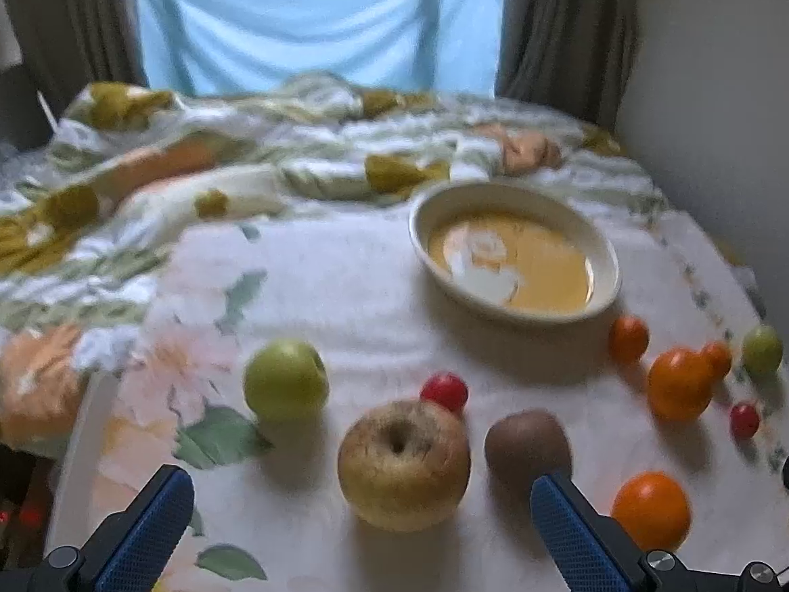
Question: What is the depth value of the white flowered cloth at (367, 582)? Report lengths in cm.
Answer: The white flowered cloth at (367, 582) sits about 21.2 cm away.

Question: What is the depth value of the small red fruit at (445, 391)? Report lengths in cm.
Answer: The small red fruit at (445, 391) sits about 26.3 cm away.

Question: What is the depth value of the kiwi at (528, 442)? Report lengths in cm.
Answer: The kiwi at (528, 442) sits about 22.3 cm away.

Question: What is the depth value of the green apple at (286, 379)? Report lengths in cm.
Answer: The green apple at (286, 379) sits about 24.3 cm away.

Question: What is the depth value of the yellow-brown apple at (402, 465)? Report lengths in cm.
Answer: The yellow-brown apple at (402, 465) sits about 19.5 cm away.

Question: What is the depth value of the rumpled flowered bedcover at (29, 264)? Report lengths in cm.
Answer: The rumpled flowered bedcover at (29, 264) sits about 65.2 cm away.

